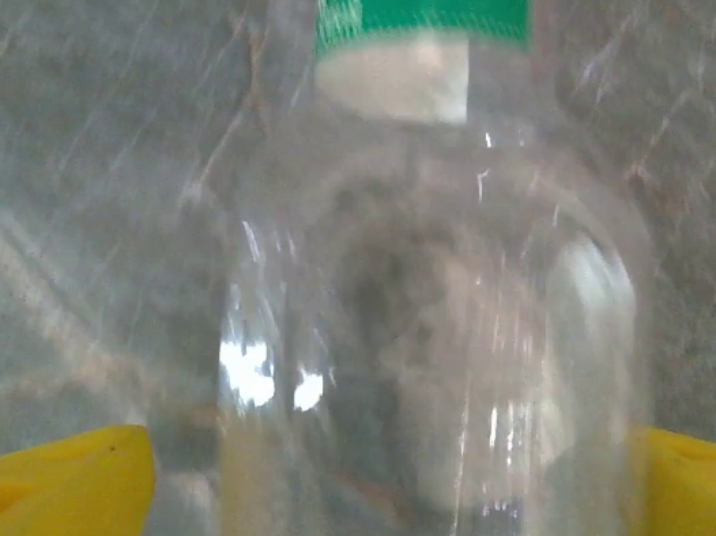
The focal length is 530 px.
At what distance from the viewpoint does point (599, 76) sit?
0.117 meters

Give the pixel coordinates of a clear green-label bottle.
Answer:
[433,336]

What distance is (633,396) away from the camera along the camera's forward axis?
0.123 m

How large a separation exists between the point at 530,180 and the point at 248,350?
74 mm

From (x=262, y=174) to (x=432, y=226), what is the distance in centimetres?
4.0

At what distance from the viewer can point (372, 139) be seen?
117 millimetres

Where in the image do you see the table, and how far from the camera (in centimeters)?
[59, 105], 11.6 centimeters

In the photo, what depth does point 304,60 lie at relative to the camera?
11.6 centimetres

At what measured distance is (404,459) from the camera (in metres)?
0.124

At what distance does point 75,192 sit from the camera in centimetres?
11.8

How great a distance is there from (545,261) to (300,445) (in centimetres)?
7.0

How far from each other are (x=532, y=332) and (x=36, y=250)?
0.112m

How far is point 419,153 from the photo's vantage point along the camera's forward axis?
0.386 ft

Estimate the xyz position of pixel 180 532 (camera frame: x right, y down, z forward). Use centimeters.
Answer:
(-4.1, 6.1, 12.5)

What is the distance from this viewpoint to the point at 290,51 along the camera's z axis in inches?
4.55

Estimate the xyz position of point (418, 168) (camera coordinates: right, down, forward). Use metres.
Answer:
(0.014, -0.022, 0.118)
